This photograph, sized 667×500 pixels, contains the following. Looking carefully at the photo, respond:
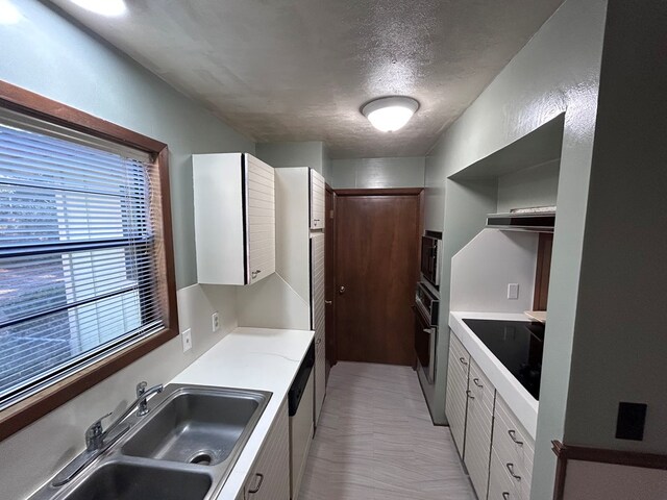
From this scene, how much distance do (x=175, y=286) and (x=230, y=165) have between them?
698mm

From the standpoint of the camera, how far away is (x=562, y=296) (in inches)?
36.5

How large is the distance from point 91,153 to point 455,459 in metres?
2.74

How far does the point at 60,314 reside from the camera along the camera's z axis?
998mm

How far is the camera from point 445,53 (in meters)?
1.16

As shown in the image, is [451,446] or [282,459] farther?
[451,446]

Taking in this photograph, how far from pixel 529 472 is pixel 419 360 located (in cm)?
178

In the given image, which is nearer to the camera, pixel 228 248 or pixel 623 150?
pixel 623 150

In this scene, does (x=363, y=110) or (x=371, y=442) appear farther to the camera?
(x=371, y=442)

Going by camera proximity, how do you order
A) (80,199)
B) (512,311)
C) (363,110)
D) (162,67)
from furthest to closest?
(512,311)
(363,110)
(162,67)
(80,199)

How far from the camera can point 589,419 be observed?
2.95 ft

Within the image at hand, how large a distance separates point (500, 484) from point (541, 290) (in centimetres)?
127

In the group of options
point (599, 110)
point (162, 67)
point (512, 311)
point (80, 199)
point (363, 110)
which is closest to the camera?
point (599, 110)

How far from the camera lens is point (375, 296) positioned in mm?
3285

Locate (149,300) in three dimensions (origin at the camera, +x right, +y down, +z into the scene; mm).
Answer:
(-887, 244, 1394)

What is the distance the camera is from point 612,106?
784mm

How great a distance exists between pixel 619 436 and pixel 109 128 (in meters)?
2.06

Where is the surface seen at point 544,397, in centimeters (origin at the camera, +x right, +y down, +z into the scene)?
(75, 52, 102)

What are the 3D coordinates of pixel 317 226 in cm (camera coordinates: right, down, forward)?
(-13, -18, 228)

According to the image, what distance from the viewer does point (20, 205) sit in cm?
86

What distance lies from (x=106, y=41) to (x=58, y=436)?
1424 millimetres

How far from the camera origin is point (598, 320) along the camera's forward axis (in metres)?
0.86

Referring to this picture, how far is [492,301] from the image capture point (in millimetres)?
2166
